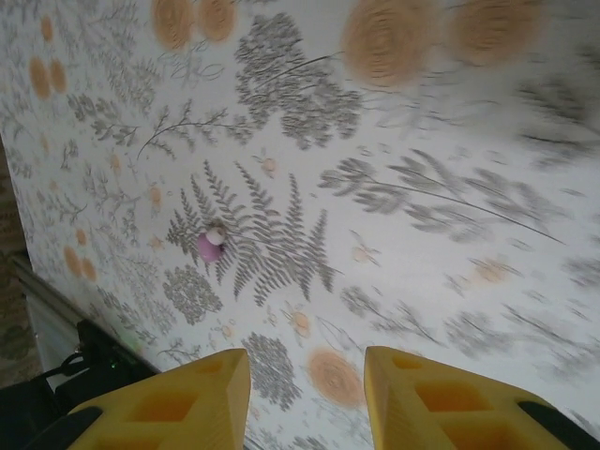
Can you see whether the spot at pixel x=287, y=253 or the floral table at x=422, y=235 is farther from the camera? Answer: spot at pixel x=287, y=253
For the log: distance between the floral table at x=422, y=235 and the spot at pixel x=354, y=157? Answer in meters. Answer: 0.050
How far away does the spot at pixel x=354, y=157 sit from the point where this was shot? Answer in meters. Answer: 0.182
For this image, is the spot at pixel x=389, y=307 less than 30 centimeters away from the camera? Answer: yes
